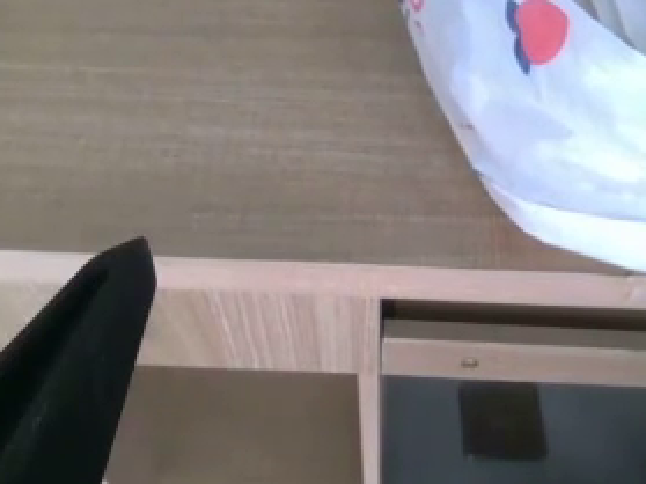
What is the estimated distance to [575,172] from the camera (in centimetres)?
32.1

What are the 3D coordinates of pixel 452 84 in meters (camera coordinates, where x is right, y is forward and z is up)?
(0.059, 0.346, 0.070)

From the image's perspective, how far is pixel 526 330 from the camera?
0.454 meters

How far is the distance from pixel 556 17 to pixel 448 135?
12.3 cm

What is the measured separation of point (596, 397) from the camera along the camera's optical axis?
3.554 ft

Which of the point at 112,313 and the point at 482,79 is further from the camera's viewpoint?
the point at 482,79

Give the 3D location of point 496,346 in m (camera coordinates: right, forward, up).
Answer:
(0.107, 0.455, -0.064)

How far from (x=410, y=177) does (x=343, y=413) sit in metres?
0.613

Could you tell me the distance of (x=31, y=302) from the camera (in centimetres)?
45.1

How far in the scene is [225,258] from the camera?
14.76 inches

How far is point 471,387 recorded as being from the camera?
110.3cm

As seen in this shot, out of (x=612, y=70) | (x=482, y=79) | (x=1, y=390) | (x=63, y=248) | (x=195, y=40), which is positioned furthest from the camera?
(x=195, y=40)

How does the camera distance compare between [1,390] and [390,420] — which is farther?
[390,420]

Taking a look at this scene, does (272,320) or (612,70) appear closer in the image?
(612,70)

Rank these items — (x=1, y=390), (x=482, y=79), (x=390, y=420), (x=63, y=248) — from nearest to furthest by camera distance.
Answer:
(x=1, y=390)
(x=482, y=79)
(x=63, y=248)
(x=390, y=420)

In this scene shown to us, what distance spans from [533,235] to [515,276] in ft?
0.092

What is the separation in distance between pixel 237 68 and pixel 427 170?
0.438ft

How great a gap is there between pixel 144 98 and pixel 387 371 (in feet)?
0.734

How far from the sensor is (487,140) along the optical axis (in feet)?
1.107

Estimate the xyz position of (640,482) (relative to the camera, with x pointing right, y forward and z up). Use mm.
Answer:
(439, 1005, -333)

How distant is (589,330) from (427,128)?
0.509ft

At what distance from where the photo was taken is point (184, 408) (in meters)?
0.970

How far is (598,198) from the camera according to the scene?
324mm
